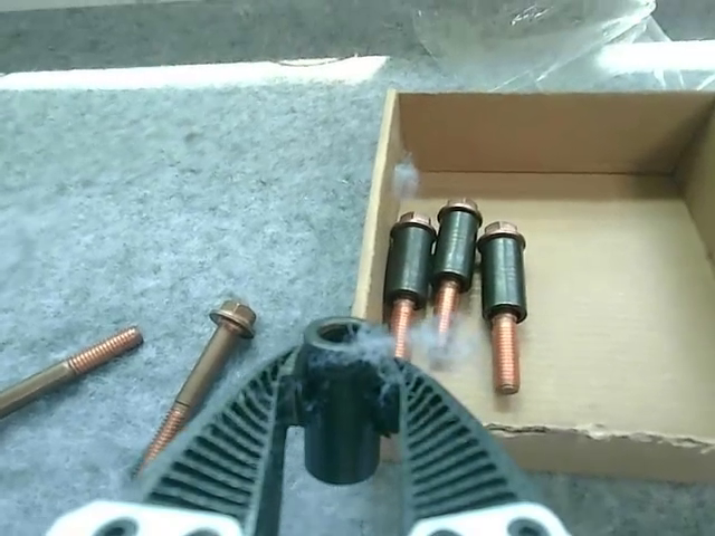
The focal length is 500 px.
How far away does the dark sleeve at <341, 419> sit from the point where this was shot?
4.4 inches.
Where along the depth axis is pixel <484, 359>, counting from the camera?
7.9 inches.
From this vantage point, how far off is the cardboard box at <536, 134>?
9.5 inches.
